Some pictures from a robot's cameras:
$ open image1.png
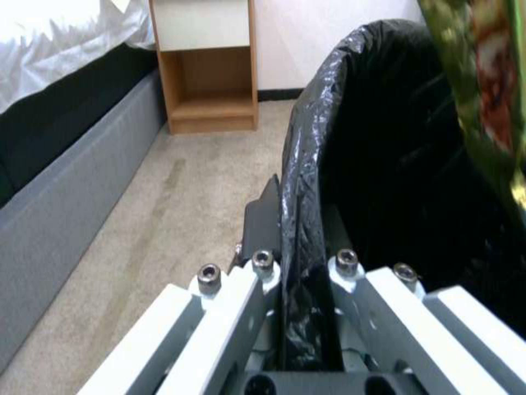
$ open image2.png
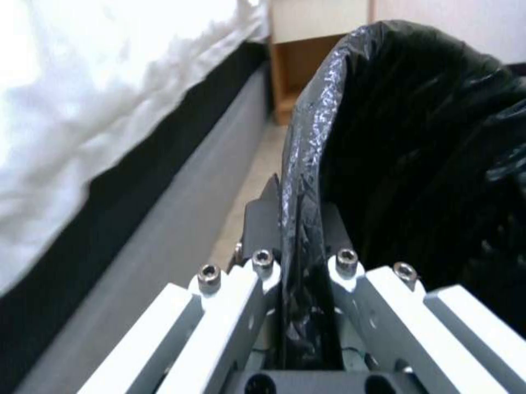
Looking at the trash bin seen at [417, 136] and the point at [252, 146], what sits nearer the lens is the trash bin seen at [417, 136].
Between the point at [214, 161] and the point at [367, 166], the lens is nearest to the point at [367, 166].
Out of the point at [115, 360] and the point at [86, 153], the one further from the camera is the point at [86, 153].
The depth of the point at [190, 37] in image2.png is 54.0 cm.
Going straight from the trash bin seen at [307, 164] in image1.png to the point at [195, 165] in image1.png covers 94.4 cm.
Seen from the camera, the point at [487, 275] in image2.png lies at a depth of 18.6 cm.
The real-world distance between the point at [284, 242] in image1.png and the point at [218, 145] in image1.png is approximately 104.6 cm.
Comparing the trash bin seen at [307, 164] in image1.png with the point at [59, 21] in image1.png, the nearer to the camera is the trash bin seen at [307, 164] in image1.png.
